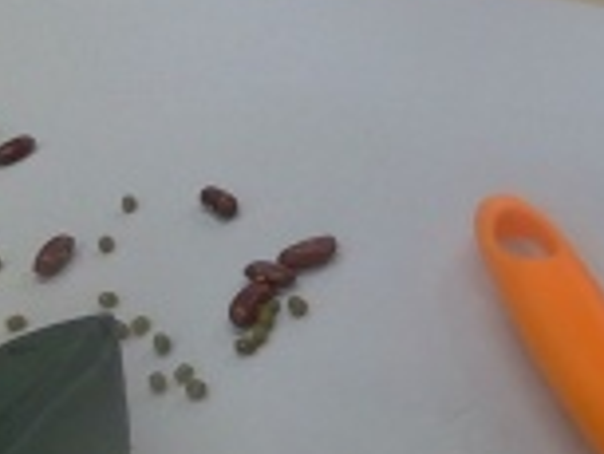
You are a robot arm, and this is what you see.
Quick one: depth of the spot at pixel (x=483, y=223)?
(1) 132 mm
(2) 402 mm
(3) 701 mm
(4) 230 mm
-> (4) 230 mm
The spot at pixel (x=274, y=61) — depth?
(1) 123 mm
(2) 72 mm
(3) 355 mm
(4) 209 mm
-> (3) 355 mm
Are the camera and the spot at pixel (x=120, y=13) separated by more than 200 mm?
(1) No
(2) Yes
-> (2) Yes
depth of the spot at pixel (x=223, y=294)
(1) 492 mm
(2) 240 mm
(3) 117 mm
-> (2) 240 mm
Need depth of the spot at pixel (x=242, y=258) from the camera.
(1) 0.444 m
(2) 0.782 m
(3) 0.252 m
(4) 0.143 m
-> (3) 0.252 m
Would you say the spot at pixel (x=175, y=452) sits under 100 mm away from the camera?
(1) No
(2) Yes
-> (1) No
